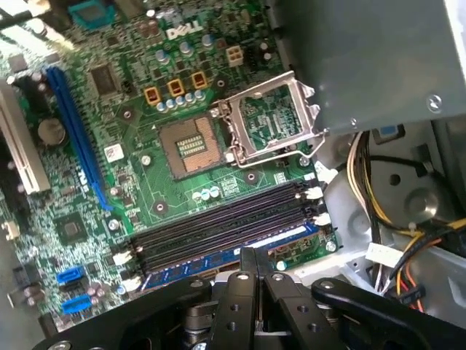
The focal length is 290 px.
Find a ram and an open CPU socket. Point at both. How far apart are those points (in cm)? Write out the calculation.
Ram: pixel (204, 265), depth: about 20.4 cm
Open CPU socket: pixel (193, 146), depth: about 22.1 cm
Gap across the image: about 8.7 cm
Depth gap = 22.1 - 20.4 = 1.7 cm
Total distance = sqrt(gap across the image^2 + depth gap^2) = sqrt(8.7^2 + 1.7^2) = 8.9 cm
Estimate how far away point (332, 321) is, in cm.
10.2
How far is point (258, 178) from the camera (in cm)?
22.5
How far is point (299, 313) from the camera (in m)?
0.086
